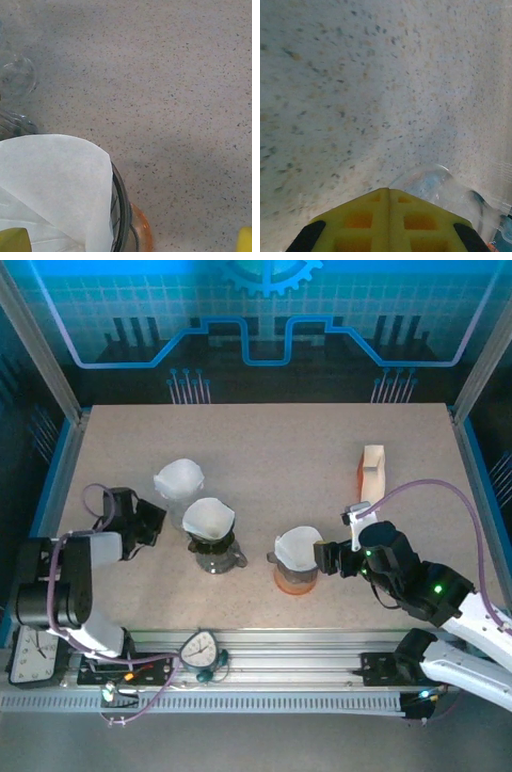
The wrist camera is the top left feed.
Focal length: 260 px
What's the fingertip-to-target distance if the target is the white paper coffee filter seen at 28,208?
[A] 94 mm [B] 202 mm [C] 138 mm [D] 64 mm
[A]
